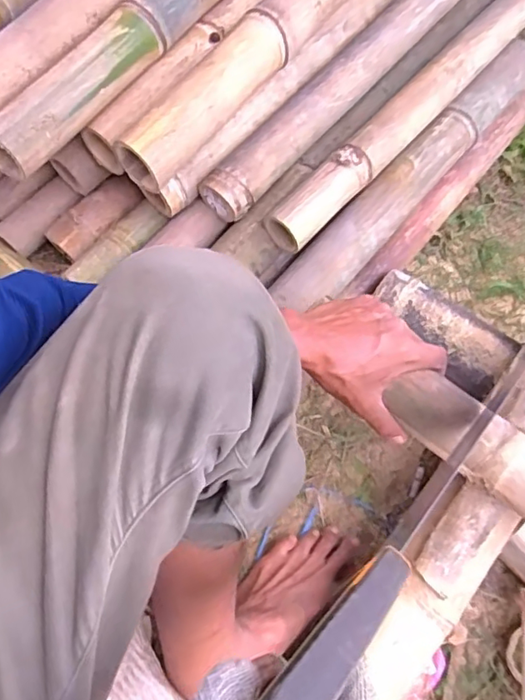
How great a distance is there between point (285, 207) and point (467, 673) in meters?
0.544

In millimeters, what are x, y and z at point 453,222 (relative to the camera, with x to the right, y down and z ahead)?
(281, -187, 821)

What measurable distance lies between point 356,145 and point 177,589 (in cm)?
51.7

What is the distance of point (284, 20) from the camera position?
0.642 metres

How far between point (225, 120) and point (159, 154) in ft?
0.351

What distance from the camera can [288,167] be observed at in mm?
687

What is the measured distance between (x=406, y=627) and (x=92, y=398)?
377mm

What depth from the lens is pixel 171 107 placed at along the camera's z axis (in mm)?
587

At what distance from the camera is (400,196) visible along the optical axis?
0.697m

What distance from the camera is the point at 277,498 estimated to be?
14.21 inches

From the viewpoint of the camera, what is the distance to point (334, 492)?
68.1cm

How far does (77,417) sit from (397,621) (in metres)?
0.370

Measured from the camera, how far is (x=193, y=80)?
0.602 m

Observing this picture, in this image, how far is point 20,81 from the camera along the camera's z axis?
1.902 ft

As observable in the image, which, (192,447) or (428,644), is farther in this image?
(428,644)

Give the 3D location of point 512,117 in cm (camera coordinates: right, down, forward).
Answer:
(36.3, -34.0, 81.0)

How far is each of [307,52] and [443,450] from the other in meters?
0.524

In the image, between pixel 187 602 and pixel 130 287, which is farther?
pixel 187 602

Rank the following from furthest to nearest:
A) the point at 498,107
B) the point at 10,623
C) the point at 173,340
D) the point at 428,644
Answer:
the point at 498,107, the point at 428,644, the point at 10,623, the point at 173,340

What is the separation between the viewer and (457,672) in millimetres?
608

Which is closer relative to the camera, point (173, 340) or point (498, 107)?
point (173, 340)

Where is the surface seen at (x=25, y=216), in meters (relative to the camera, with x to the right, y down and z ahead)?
(-0.325, -0.184, 0.756)

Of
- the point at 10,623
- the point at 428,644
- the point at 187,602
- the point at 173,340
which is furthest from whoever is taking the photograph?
the point at 428,644
